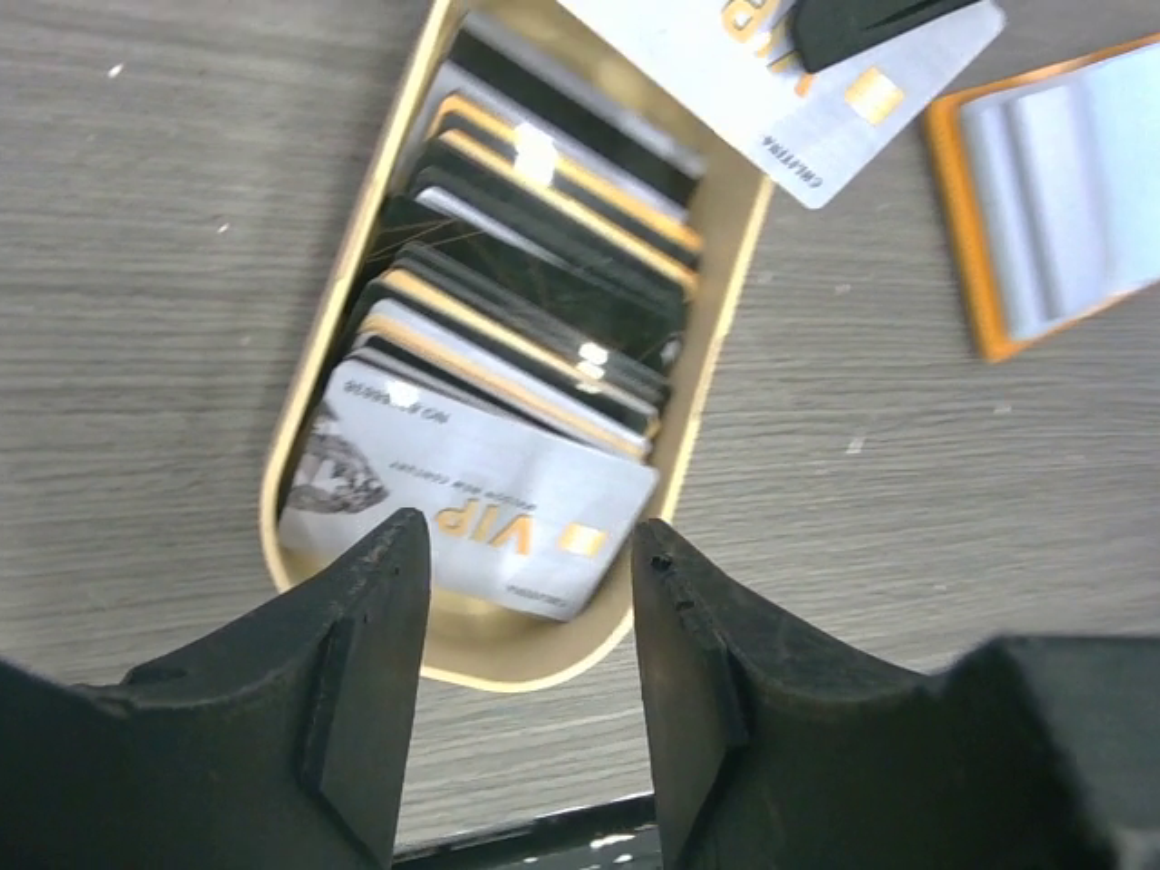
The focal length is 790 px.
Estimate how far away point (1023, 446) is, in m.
0.321
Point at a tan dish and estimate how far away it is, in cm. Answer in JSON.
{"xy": [499, 651], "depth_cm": 20.9}
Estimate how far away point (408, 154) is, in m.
0.199
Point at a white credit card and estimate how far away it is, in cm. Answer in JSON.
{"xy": [809, 125], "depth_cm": 17.7}
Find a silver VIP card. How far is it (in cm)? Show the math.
Position in the image: (531, 502)
Endpoints: (304, 447), (613, 559)
Apparent size = √((613 − 304)² + (559 − 447)²) = 329 px
True size ≈ 8.6 cm
Depth = focal length × true size / apparent size = 790 × 8.6 / 329 = 20.7 cm
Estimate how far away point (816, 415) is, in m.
0.282
